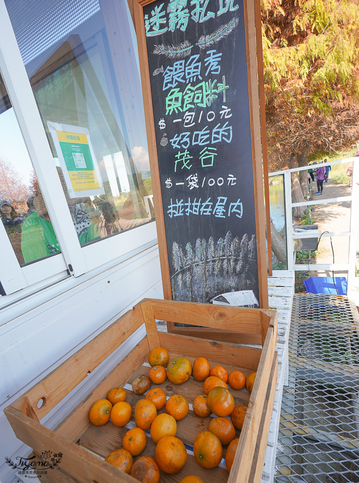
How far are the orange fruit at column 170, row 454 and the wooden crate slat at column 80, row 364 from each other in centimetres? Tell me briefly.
Just about 28.6cm.
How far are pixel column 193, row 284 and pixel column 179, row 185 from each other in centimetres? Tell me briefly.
Just about 33.3cm.
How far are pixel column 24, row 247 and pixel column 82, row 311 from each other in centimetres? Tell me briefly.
Just about 27.6cm.
